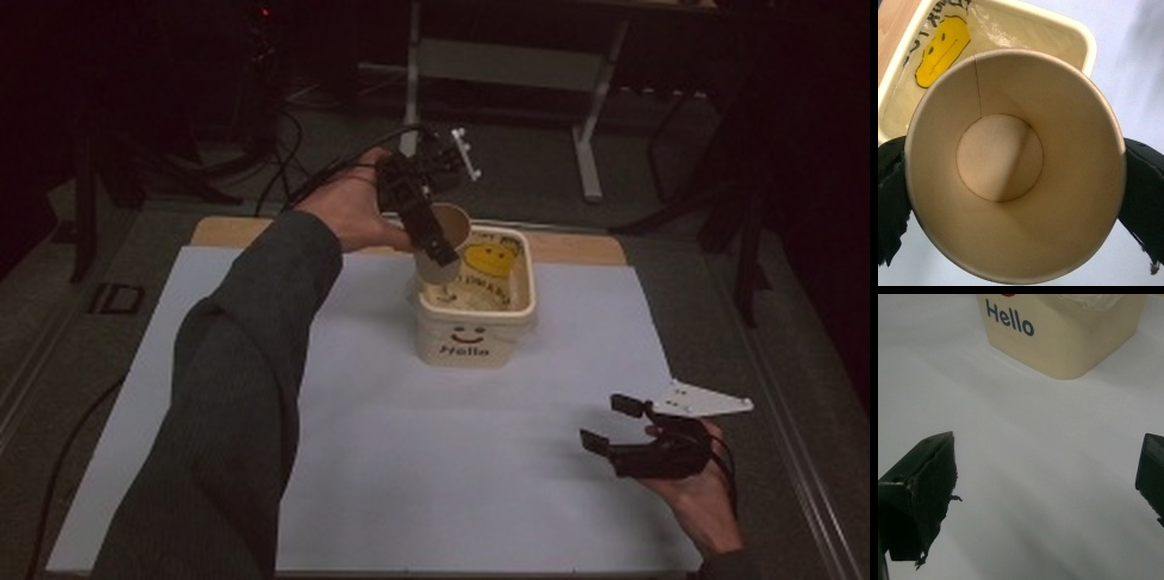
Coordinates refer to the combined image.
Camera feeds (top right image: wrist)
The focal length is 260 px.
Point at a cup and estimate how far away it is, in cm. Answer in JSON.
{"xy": [1015, 179], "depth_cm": 15.7}
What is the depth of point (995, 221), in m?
0.123
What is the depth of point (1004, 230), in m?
0.112
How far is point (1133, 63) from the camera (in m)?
0.353
